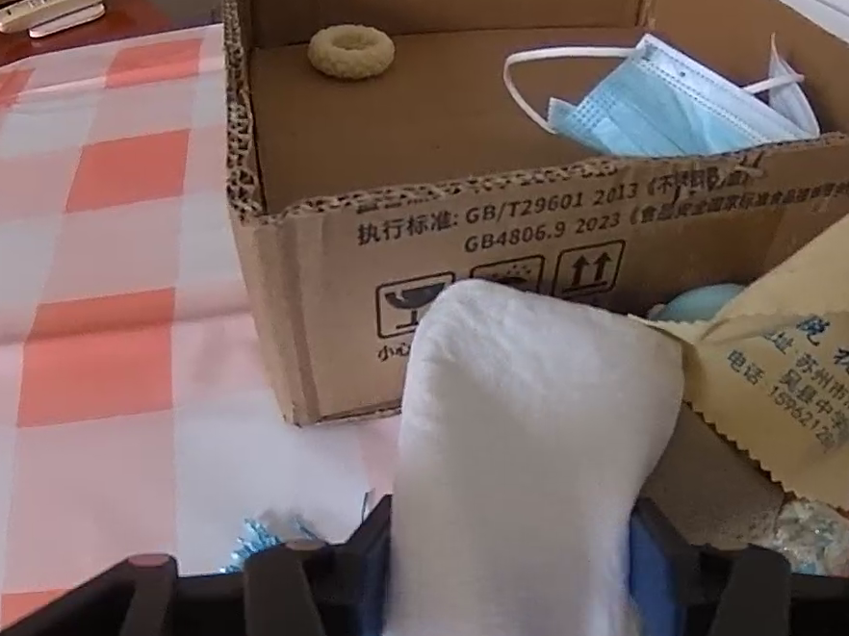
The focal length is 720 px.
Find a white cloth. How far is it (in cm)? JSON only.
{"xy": [538, 410], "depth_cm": 15.2}
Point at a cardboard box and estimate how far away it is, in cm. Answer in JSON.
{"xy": [378, 236], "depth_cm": 15.9}
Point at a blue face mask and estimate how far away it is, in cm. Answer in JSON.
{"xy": [661, 102], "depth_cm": 26.5}
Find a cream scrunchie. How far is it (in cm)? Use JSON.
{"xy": [351, 54], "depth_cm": 31.4}
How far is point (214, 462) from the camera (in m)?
0.192
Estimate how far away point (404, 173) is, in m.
0.275
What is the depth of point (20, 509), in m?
0.167
